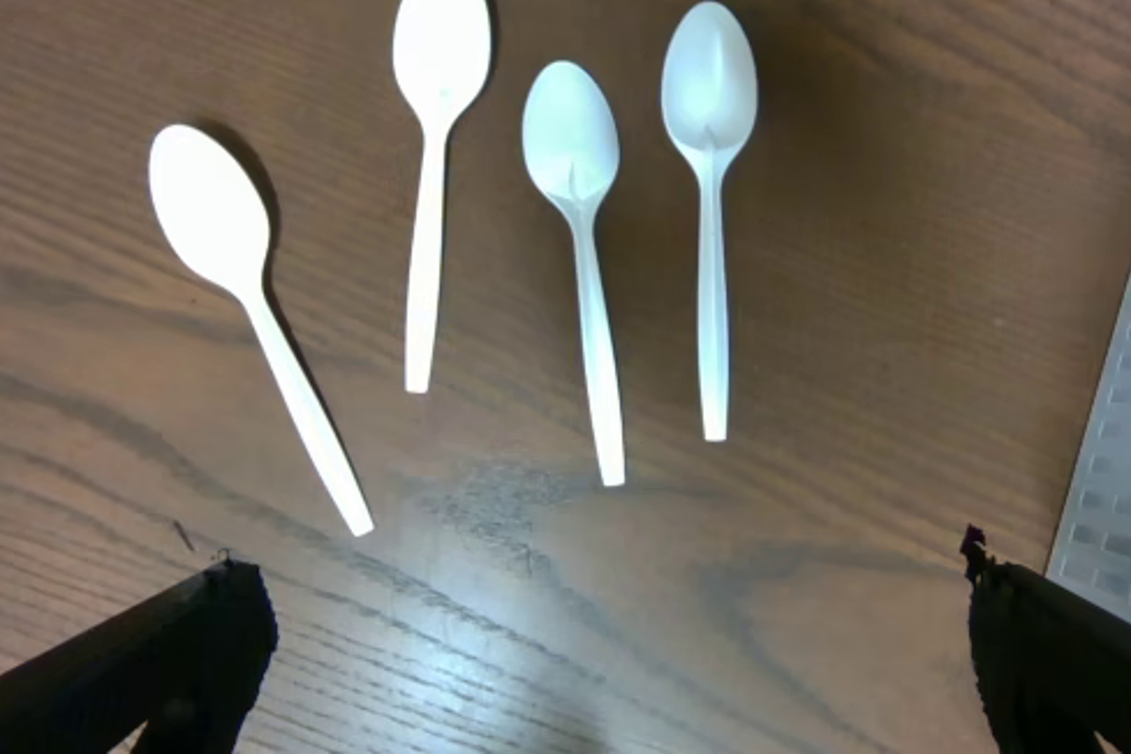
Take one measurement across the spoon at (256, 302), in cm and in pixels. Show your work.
True span ≈ 16.9 cm
Opposite edges: (169, 128), (369, 528)
Span in the image = √((369 - 169)² + (528 - 128)²) = 447 px
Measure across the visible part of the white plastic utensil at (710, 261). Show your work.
True span ≈ 16.9 cm
Opposite edges: (710, 3), (710, 438)
Span in the image = 438 - 3 = 435 px
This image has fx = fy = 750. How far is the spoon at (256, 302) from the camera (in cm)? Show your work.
Distance = focal length × true span / span in the image = 750 × 16.9 / 447 = 28.4 cm
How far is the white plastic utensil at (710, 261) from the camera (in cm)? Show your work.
Distance = focal length × true span / span in the image = 750 × 16.9 / 435 = 29.1 cm
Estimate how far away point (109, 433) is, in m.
0.284
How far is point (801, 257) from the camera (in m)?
0.297
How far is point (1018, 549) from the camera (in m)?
0.292
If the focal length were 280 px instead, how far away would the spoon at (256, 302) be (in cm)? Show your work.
Distance = focal length × true span / span in the image = 280 × 16.9 / 447 = 10.6 cm
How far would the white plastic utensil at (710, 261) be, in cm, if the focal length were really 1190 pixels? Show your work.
Distance = focal length × true span / span in the image = 1190 × 16.9 / 435 = 46.2 cm
